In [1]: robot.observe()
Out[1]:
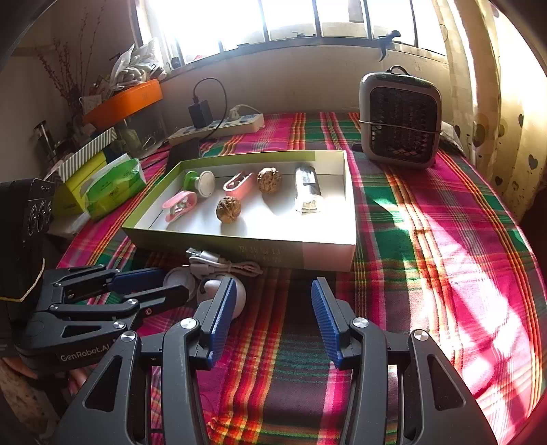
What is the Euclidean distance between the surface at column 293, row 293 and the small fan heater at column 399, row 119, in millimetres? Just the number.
246
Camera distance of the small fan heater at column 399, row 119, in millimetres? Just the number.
207
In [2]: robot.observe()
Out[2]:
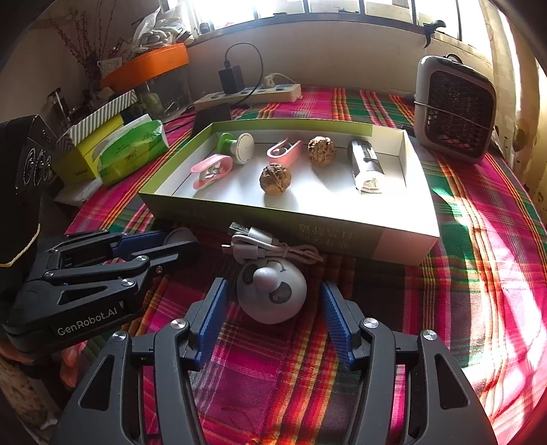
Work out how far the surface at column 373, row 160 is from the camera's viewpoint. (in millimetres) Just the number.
166
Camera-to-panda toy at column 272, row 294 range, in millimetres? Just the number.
112
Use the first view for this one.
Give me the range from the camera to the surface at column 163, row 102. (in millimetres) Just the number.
544
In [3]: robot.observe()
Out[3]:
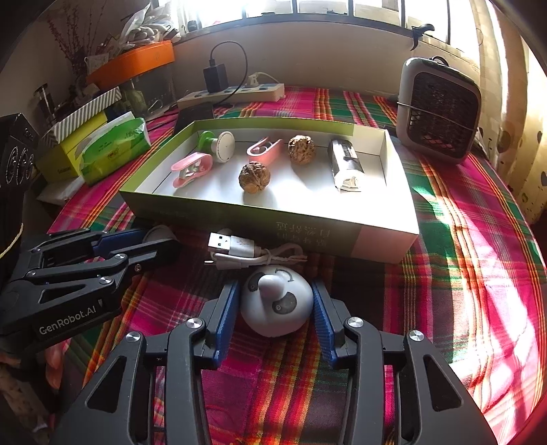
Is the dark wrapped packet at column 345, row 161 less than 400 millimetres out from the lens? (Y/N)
Y
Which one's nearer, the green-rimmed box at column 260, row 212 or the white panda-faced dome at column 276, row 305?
white panda-faced dome
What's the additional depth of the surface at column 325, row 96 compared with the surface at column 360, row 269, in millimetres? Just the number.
259
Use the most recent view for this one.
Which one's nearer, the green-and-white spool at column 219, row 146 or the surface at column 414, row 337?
surface at column 414, row 337
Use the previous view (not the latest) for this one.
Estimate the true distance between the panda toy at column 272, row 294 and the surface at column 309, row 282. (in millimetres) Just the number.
32
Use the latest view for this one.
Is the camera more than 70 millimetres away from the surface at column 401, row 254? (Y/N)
Y
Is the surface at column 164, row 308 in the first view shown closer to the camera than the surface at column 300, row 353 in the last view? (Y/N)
N
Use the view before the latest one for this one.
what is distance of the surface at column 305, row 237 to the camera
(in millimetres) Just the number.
137
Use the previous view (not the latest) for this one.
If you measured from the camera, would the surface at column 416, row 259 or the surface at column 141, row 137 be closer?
surface at column 416, row 259
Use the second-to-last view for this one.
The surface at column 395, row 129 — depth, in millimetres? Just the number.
179
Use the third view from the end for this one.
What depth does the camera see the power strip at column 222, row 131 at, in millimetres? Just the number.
441
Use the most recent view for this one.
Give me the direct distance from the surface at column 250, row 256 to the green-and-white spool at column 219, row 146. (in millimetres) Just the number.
139
